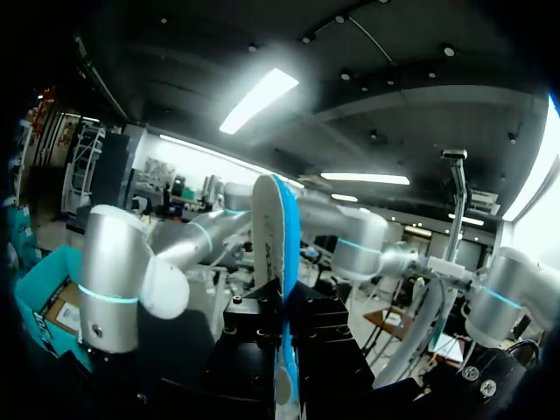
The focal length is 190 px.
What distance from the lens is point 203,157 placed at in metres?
4.586

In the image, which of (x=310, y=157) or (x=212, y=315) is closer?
(x=212, y=315)

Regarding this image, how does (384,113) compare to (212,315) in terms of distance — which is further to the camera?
(384,113)

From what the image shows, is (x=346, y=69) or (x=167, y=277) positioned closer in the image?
(x=167, y=277)

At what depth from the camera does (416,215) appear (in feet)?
14.538

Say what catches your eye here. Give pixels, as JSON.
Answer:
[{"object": "insole", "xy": [285, 253]}]

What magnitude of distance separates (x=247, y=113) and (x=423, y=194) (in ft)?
14.507

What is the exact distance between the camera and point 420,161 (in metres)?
2.770

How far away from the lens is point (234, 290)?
2.242m

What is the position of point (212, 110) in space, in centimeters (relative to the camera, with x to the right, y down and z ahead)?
(-164.5, -234.6, 344.3)

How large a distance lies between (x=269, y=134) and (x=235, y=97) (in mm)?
1092

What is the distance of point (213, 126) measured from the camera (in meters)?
4.239

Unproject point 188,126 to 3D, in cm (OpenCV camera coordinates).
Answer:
(-256.8, -235.2, 401.0)

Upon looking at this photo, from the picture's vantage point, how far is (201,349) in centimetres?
44.3

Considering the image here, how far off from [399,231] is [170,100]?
7.107 metres

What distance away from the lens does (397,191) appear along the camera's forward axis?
4.316 meters

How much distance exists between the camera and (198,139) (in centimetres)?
418.8

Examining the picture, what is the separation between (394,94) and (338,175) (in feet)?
9.781
